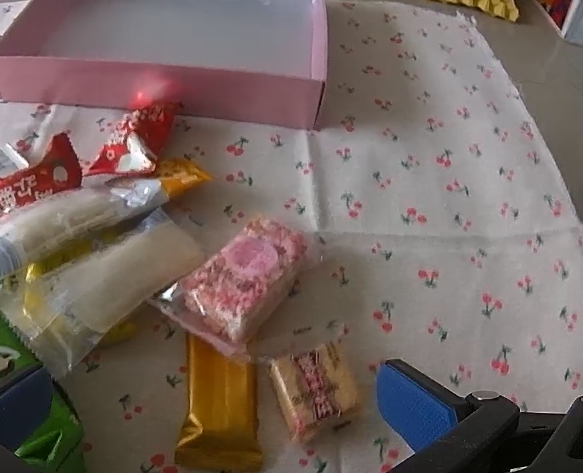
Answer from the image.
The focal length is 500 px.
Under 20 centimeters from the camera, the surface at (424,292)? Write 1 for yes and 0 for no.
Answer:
0
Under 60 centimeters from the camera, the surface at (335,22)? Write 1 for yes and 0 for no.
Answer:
1
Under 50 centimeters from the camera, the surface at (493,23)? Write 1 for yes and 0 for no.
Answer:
0
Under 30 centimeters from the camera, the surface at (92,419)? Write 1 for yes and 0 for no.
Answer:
1
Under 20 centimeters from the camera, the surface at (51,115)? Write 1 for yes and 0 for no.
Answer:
0
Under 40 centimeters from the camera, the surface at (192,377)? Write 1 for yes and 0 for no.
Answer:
1
